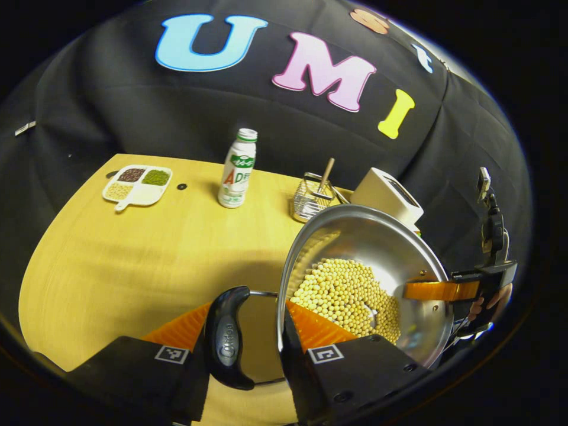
The estimated depth of the spot at pixel column 174, row 231 from the camera is 0.32 meters.
The spot at pixel column 290, row 222 sits deeper in the scene than the spot at pixel column 152, row 193, by 0.12 meters.
The spot at pixel column 335, row 272 has a depth from the camera of 0.25 meters.
